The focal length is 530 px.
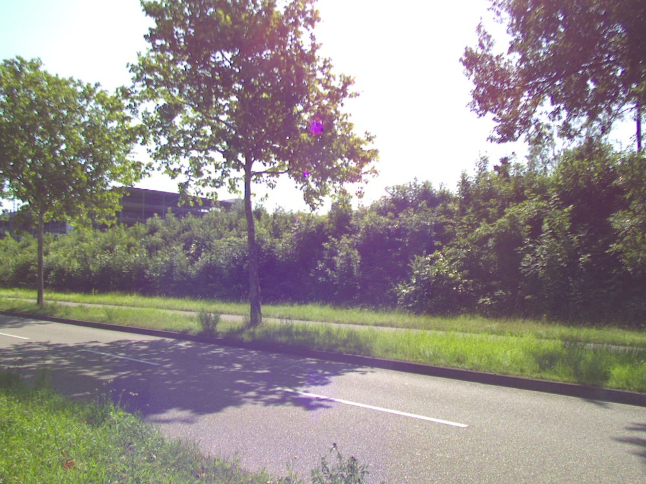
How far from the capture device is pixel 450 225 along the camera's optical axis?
95.4 ft

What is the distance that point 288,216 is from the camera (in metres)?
35.8

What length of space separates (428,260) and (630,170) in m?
8.87

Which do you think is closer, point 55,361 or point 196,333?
point 55,361

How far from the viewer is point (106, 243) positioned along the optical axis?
152ft

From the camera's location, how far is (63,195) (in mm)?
21791

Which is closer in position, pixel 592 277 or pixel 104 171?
pixel 592 277

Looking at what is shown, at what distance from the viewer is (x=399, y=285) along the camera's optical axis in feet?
78.3

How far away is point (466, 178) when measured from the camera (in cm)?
3039

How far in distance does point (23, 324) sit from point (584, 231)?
70.0 feet

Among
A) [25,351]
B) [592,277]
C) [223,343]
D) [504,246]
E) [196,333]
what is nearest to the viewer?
[25,351]

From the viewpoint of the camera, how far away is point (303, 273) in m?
29.3

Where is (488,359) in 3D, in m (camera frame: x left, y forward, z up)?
(-2.94, 9.71, -2.04)

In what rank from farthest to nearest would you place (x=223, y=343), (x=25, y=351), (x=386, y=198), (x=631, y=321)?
(x=386, y=198) > (x=631, y=321) > (x=223, y=343) > (x=25, y=351)

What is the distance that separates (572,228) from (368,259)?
9586mm

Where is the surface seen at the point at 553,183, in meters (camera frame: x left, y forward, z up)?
(-10.47, 25.40, 2.59)

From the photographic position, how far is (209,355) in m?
11.1

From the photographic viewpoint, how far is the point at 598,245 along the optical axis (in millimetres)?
21445

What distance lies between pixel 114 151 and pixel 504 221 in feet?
59.7

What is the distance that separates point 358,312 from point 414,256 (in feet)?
15.2

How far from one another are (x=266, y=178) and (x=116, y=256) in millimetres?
26277

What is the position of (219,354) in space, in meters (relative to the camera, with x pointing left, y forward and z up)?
(2.26, 11.46, -2.39)

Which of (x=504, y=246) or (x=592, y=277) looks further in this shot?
(x=504, y=246)
